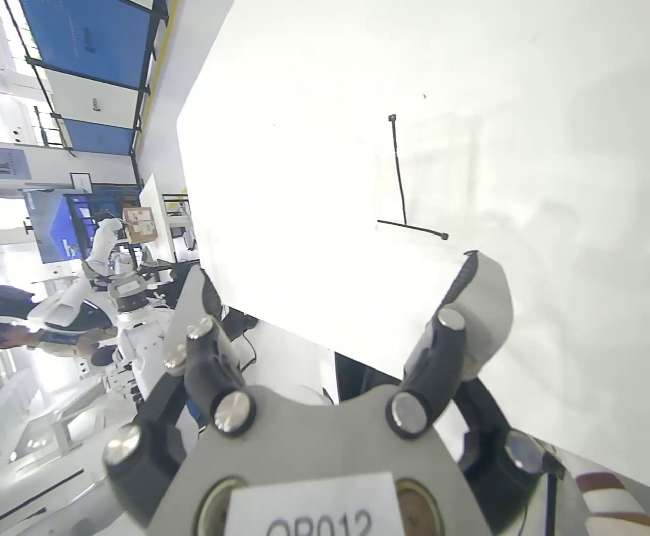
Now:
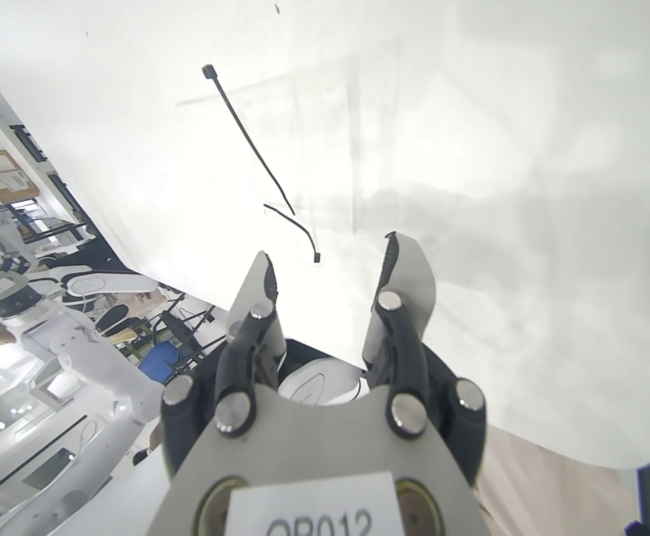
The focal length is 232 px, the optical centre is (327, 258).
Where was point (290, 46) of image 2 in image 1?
[431, 115]
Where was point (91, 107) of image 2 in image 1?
[252, 167]
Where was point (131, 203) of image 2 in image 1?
[245, 235]
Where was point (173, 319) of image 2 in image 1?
hidden
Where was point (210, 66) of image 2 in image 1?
[397, 115]
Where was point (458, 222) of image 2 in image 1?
[570, 216]
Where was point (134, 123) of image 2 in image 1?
[282, 174]
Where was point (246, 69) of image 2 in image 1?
[392, 131]
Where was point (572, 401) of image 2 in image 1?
out of view
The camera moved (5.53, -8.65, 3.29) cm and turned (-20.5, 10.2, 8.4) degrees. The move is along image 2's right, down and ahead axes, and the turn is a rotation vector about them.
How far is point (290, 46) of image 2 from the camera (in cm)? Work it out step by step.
Same point in image 1: (431, 115)
Lens distortion: small
With the camera's turn undone = (431, 115) rotated by (20.5, -10.2, -8.4) degrees = (378, -40)
Parallax in x = 378 - 290 = 88 px
Pixels from centre = 378 - 327 = 51 px
Depth = (focal length * move right - pixels from centre * move ahead) / parallax = (232 * 5.53 - 51 * 3.29) / 88 = (1282.96 - 167.79) / 88 = 1115.17 / 88 = 12.7 cm
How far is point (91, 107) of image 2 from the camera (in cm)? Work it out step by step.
Same point in image 1: (252, 167)
Lens distortion: too large to triangulate
Estimated depth ~ 27.8 cm
